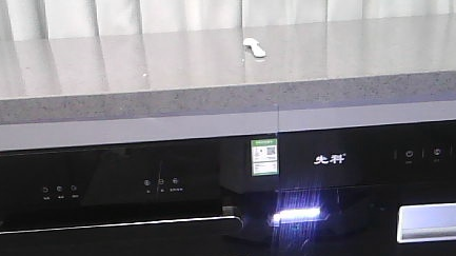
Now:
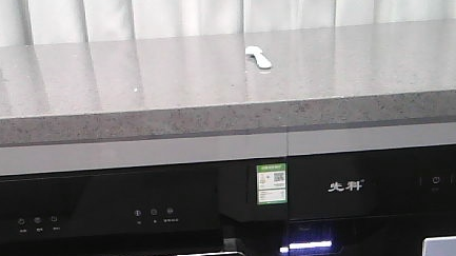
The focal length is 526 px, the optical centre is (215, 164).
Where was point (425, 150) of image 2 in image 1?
[400, 126]
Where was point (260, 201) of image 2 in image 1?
[255, 173]
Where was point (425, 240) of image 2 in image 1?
[401, 208]
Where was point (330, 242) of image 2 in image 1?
[317, 210]
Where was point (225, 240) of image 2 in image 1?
[224, 208]
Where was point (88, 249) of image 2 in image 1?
[104, 215]
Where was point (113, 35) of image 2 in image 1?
[122, 30]
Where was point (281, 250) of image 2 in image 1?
[274, 216]
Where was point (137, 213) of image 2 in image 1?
[146, 183]
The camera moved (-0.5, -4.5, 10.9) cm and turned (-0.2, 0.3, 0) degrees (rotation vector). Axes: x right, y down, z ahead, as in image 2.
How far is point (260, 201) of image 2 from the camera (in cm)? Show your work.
In image 1: (255, 173)
Lens distortion: small
Without the rotation = (255, 173) rotated by (0.2, -0.3, 0) degrees = (252, 171)
Parallax in y = 171 − 201 = -30 px
Pixels from centre = 171 − 164 = 7 px
Depth = (focal length × move down − pixels from centre × move ahead) ÷ parallax = (526 × (-4.5) − 7 × 10.9) ÷ (-30) = (-2367 − 76.3) ÷ (-30) = -2443.3 ÷ (-30) = 81.4 cm
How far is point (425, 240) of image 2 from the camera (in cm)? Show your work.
In image 1: (401, 208)
Lens distortion: small
Without the rotation = (401, 208) rotated by (0.2, -0.3, 0) degrees = (398, 206)
Parallax in y = 206 − 240 = -34 px
Pixels from centre = 206 − 164 = 42 px
Depth = (focal length × move down − pixels from centre × move ahead) ÷ parallax = (526 × (-4.5) − 42 × 10.9) ÷ (-34) = (-2367 − 457.8) ÷ (-34) = -2824.8 ÷ (-34) = 83.1 cm
